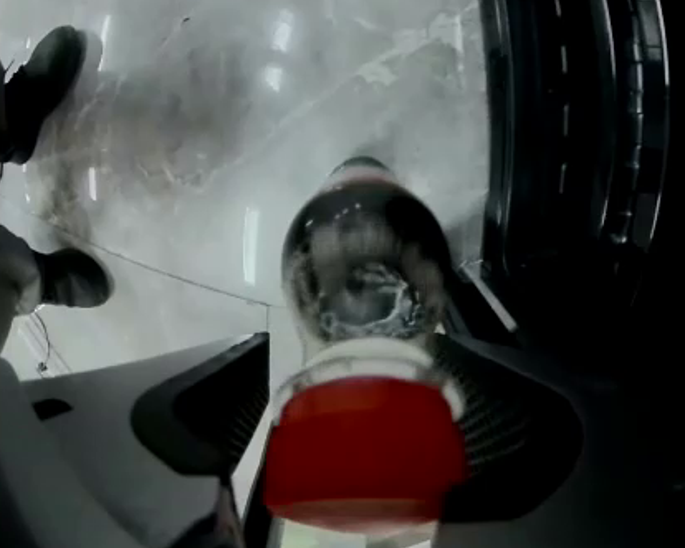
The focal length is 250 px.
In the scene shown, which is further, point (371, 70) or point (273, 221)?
point (273, 221)

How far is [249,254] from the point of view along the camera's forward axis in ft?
0.959

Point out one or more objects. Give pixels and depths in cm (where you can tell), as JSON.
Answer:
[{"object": "soda bottle", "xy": [359, 275]}, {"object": "pale marbled floor", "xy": [232, 17], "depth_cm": 15.7}, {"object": "open fridge", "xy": [596, 68]}]

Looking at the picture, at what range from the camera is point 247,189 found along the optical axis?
0.828 feet

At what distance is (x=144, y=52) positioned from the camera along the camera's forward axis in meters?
0.172

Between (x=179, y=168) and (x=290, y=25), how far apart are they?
7.88 inches

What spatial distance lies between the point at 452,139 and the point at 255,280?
0.922ft

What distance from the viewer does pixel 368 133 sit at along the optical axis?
0.215 m

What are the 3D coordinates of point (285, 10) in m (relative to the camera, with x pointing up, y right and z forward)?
(0.250, -0.060, 0.154)

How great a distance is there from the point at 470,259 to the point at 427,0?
28.5cm

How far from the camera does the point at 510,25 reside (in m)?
0.107

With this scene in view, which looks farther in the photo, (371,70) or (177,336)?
(177,336)

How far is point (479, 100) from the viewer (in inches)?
7.38

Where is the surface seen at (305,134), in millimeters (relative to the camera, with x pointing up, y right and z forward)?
(137, -39, 220)

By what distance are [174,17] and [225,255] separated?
0.293 metres

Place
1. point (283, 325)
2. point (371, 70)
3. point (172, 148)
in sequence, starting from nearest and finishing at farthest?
point (371, 70) < point (172, 148) < point (283, 325)

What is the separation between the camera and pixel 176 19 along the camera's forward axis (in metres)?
0.154

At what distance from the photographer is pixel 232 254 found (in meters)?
0.294
